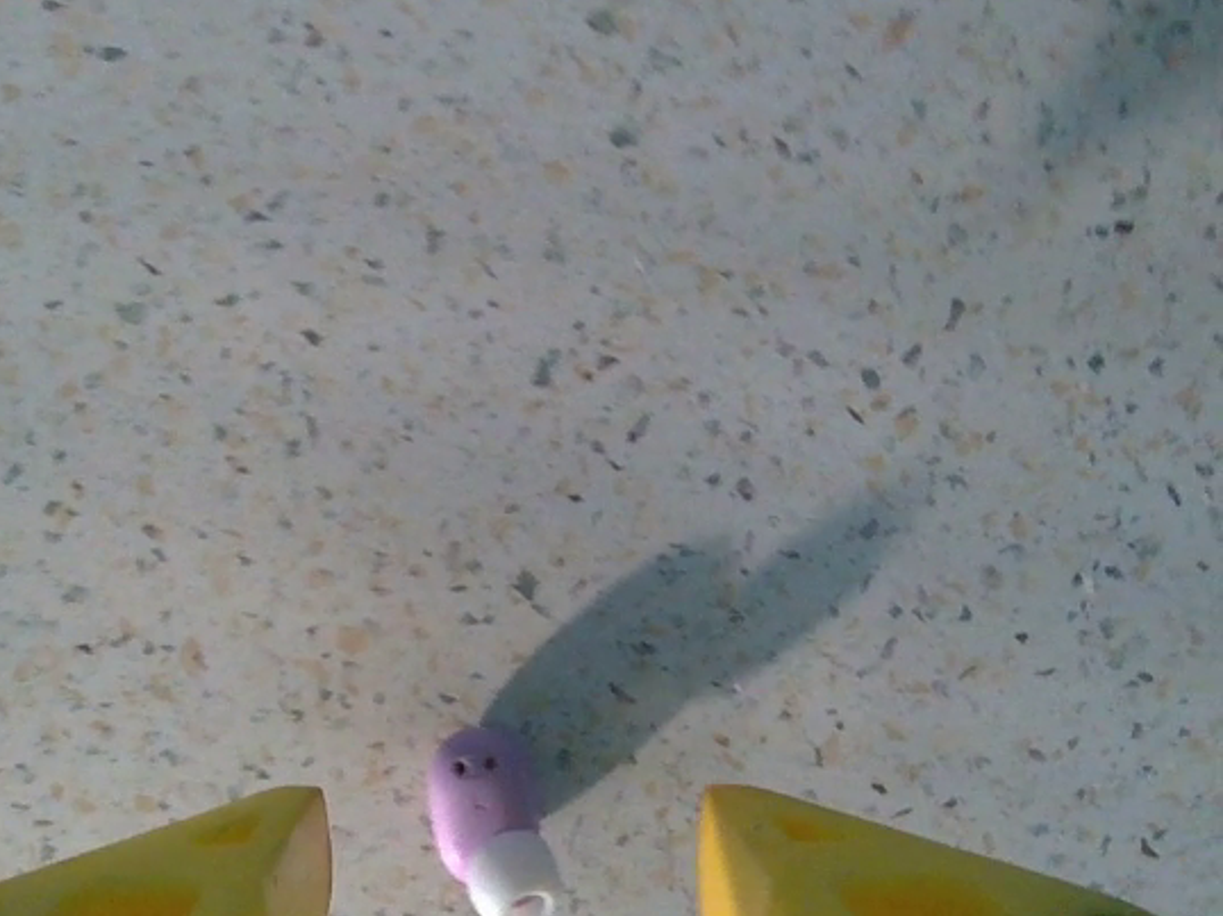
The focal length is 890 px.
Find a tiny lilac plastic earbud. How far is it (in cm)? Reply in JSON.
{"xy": [483, 778], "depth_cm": 12.3}
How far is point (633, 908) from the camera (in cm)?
13.1
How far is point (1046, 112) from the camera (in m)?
0.130
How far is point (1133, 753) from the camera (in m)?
0.130
